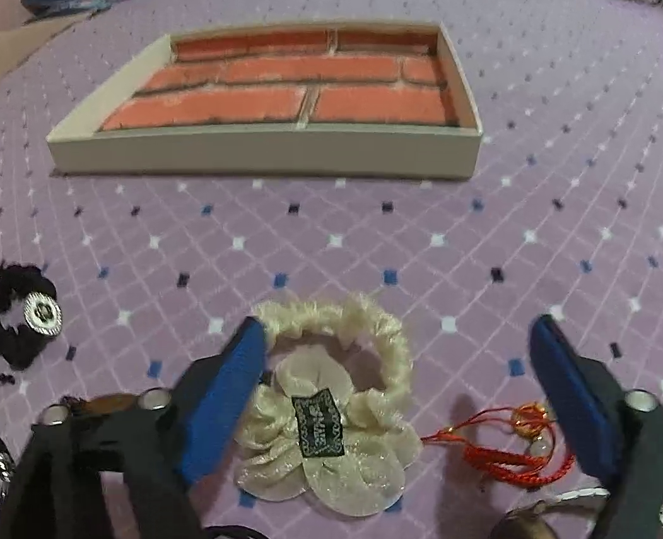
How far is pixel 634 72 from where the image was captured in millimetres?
361

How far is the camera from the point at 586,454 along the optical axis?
0.063 m

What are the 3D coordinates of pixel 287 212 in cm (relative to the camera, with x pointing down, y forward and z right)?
(-3.2, 22.2, -2.5)

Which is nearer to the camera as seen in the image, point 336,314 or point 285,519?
point 285,519

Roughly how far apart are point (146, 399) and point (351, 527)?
8.9 centimetres

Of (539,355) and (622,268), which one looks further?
(622,268)

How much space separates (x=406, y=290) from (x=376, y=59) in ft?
0.945

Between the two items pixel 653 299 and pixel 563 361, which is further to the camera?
pixel 653 299

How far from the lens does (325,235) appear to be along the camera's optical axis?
0.685ft

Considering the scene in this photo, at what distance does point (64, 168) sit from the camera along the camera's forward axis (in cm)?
26.3

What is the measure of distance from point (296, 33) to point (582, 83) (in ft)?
1.089

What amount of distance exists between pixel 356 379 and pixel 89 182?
247 millimetres

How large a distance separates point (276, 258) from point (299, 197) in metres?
0.048

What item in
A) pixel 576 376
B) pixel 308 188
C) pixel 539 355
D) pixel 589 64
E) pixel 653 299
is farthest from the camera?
pixel 589 64

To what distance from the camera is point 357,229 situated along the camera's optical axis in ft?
0.686

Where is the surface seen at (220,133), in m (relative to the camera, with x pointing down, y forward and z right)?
(-0.081, 0.225, -0.071)

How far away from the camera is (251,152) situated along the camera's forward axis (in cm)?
23.4

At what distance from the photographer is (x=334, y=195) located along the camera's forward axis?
22.8 cm

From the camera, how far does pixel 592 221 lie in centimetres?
20.0

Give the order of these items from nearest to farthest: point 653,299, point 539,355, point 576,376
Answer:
point 576,376, point 539,355, point 653,299

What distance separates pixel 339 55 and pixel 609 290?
13.53 inches

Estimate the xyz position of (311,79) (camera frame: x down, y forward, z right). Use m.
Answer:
(-0.176, 0.335, -0.023)

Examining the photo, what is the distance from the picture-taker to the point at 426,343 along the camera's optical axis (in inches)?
6.47
